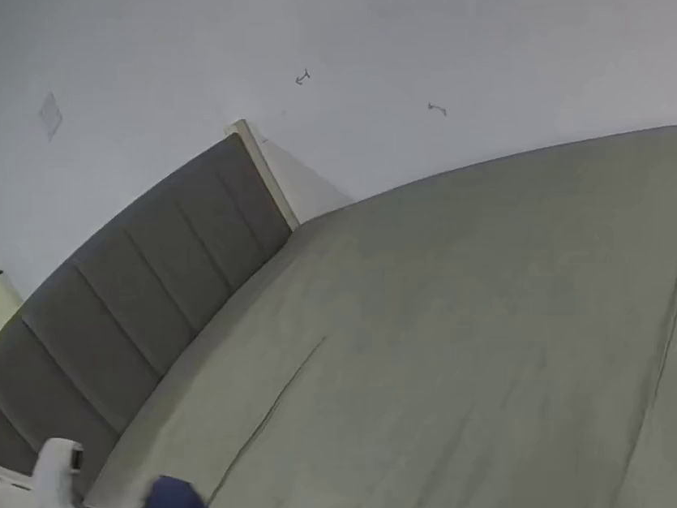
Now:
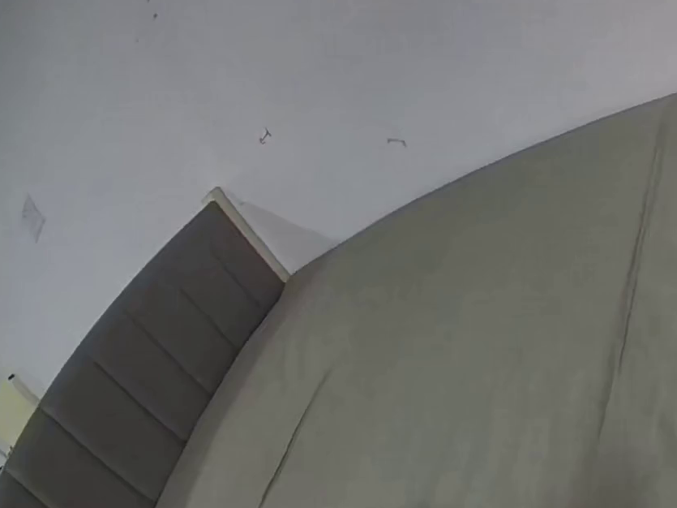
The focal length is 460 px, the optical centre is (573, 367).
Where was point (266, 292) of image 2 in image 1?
[272, 237]
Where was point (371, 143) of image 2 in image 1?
[411, 105]
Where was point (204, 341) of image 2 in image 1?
[200, 275]
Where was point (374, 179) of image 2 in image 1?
[406, 143]
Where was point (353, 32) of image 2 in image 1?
out of view
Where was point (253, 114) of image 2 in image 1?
[296, 52]
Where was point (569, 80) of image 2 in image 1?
[627, 84]
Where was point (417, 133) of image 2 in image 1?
[461, 105]
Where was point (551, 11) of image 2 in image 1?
[624, 10]
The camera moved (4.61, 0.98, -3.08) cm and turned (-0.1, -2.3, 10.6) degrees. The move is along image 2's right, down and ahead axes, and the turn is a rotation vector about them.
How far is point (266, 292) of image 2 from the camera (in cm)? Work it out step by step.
In image 1: (272, 237)
Lens distortion: too large to triangulate
Depth by eye ≈ 116.9 cm
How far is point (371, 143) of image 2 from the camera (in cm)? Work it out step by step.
In image 1: (411, 105)
Lens distortion: too large to triangulate
Depth by eye ≈ 101.7 cm
